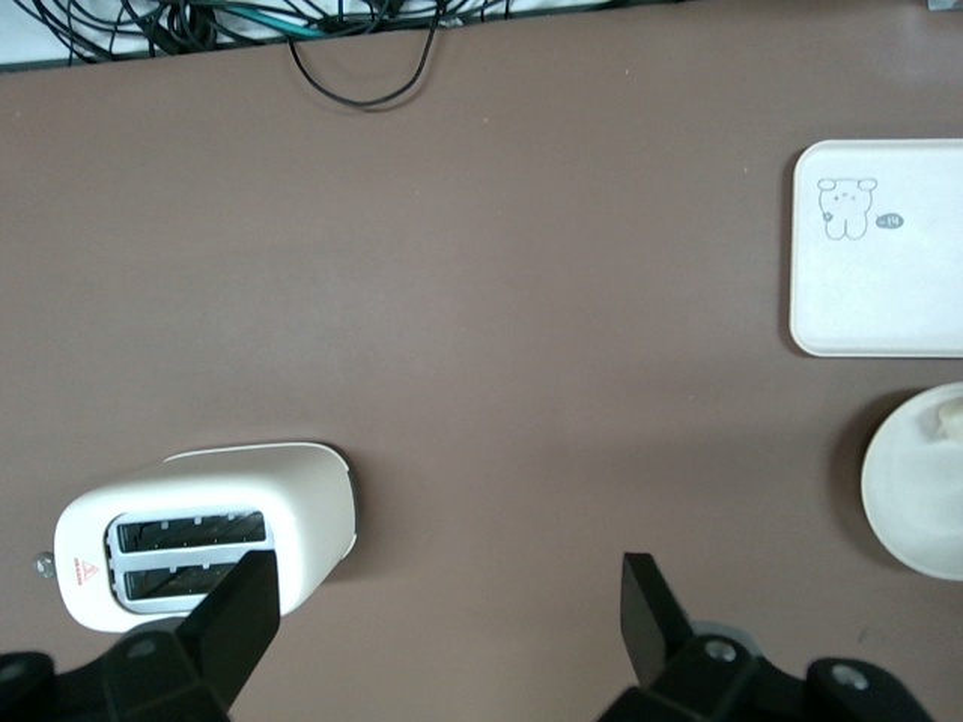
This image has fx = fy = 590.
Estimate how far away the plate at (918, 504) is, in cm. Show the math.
Actual span ~ 17.9 cm
Edge pixels: (911, 397), (911, 569)
Span in pixels = 569 - 397 = 172 px
Depth = focal length * actual span / span in pixels = 590 * 17.9 / 172 = 61.4 cm
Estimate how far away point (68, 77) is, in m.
0.628
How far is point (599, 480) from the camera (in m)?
0.623
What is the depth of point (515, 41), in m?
0.609
